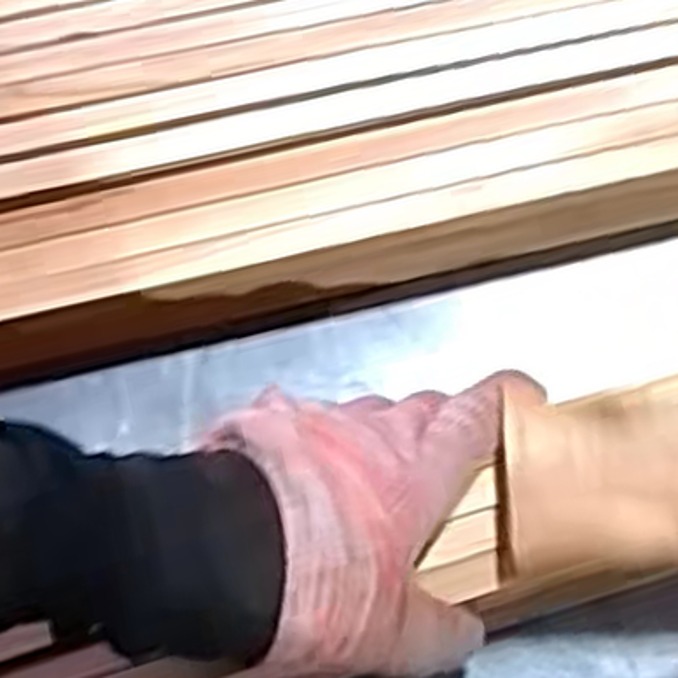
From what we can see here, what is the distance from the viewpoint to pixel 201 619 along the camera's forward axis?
39.6 centimetres

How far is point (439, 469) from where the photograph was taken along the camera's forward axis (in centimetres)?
42.5

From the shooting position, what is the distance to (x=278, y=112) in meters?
0.504

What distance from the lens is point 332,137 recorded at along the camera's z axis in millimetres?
500

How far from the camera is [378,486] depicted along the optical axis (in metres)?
0.413

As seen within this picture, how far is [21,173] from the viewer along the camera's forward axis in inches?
20.31

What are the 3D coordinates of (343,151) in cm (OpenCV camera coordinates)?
(0.2, -7.7, 49.7)

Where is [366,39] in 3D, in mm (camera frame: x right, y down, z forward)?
(11, -127, 511)

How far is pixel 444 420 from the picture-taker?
1.443 feet

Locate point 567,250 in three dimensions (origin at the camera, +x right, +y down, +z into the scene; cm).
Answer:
(10.2, -3.9, 53.6)

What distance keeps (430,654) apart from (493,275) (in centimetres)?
18.1

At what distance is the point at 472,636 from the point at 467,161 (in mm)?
184

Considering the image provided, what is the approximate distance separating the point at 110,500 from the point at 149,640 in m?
0.045

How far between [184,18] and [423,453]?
225 millimetres

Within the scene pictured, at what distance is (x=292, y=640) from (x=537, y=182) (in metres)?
0.198

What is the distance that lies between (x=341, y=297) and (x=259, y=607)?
6.96 inches

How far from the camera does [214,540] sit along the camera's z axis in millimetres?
399

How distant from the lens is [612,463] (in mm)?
416
